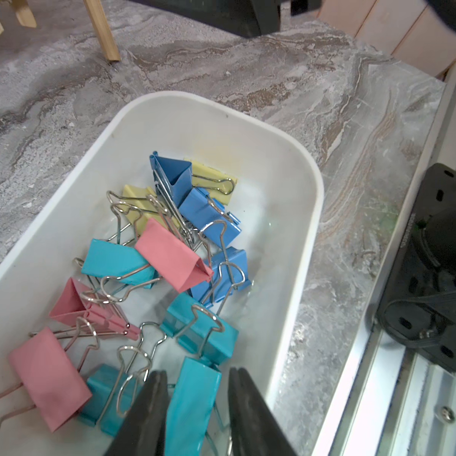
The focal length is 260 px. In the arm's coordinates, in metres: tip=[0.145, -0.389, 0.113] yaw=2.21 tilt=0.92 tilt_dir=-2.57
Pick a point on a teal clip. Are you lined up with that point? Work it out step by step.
Teal clip: pixel (190, 398)
Going straight down, the gripper lands at: (189, 372)
Gap right in the picture ≈ 0.001 m
Gap up in the picture ≈ -0.012 m
Picture right, in the arm's axes = (cos(yaw), sin(yaw)) = (cos(2.21), sin(2.21)) = (-0.597, 0.803)
Picture up, in the arm's axes = (-sin(yaw), cos(yaw)) = (-0.803, -0.597)
Move = gap right × picture right + gap up × picture up = 0.001 × (-0.597, 0.803) + (-0.012) × (-0.803, -0.597) = (0.009, 0.008) m
Target = tip + move = (0.145, -0.389) + (0.009, 0.008) = (0.154, -0.381) m
Length of the move = √(0.009² + 0.008²) = 0.012 m
Lined up (within 0.02 m)? 0.012 < 0.02, so yes
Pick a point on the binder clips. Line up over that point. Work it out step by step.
Binder clips: pixel (173, 257)
Going straight down, the gripper lands at: (189, 372)
Gap right in the picture ≈ -0.011 m
Gap up in the picture ≈ 0.063 m
Picture right, in the arm's axes = (cos(yaw), sin(yaw)) = (cos(2.21), sin(2.21)) = (-0.597, 0.803)
Picture up, in the arm's axes = (-sin(yaw), cos(yaw)) = (-0.803, -0.597)
Move = gap right × picture right + gap up × picture up = -0.011 × (-0.597, 0.803) + 0.063 × (-0.803, -0.597) = (-0.044, -0.046) m
Target = tip + move = (0.145, -0.389) + (-0.044, -0.046) = (0.101, -0.435) m
Length of the move = √((-0.044)² + (-0.046)²) = 0.064 m
Lined up to begin with (within 0.02 m)? 0.064 ≥ 0.02, so no
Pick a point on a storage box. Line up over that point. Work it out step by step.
Storage box: pixel (195, 106)
Going straight down, the gripper lands at: (189, 372)
Gap right in the picture ≈ 0.004 m
Gap up in the picture ≈ 0.184 m
Picture right, in the arm's axes = (cos(yaw), sin(yaw)) = (cos(2.21), sin(2.21)) = (-0.597, 0.803)
Picture up, in the arm's axes = (-sin(yaw), cos(yaw)) = (-0.803, -0.597)
Move = gap right × picture right + gap up × picture up = 0.004 × (-0.597, 0.803) + 0.184 × (-0.803, -0.597) = (-0.150, -0.107) m
Target = tip + move = (0.145, -0.389) + (-0.150, -0.107) = (-0.005, -0.496) m
Length of the move = √((-0.150)² + (-0.107)²) = 0.184 m
Lined up to begin with (within 0.02 m)? 0.184 ≥ 0.02, so no
